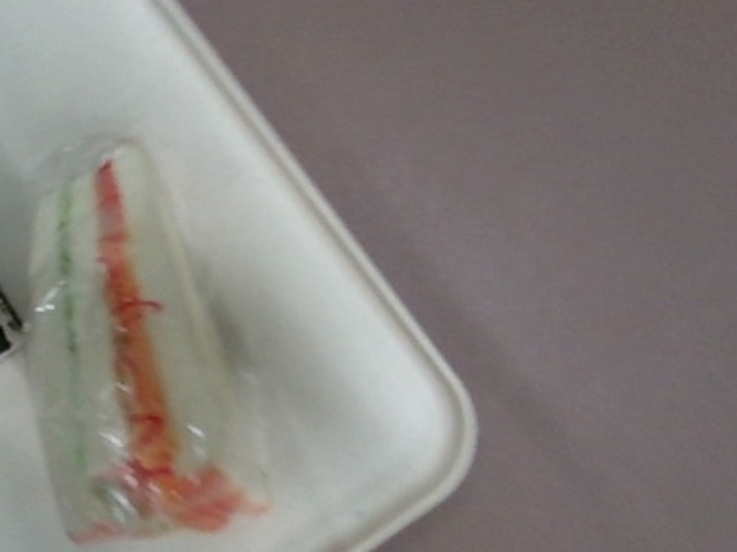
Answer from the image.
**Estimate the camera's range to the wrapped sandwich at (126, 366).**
0.239 m

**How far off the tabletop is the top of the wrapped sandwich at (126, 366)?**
0.084 m

